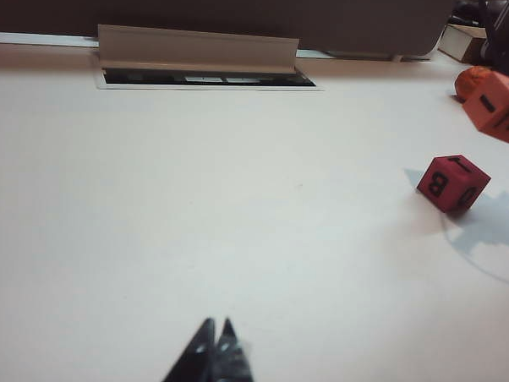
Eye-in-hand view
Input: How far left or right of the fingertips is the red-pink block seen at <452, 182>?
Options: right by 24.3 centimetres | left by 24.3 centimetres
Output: right by 24.3 centimetres
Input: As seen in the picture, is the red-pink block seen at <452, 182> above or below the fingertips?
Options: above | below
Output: above
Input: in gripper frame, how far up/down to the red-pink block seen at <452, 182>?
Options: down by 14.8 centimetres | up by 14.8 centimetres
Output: down by 14.8 centimetres
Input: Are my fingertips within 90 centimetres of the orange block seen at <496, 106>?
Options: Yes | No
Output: Yes
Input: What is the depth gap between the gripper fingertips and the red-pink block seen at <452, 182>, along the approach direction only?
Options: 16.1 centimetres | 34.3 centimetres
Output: 34.3 centimetres
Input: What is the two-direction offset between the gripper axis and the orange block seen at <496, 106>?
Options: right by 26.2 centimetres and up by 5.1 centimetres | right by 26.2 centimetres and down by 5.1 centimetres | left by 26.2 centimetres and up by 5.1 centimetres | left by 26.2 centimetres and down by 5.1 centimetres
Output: right by 26.2 centimetres and down by 5.1 centimetres
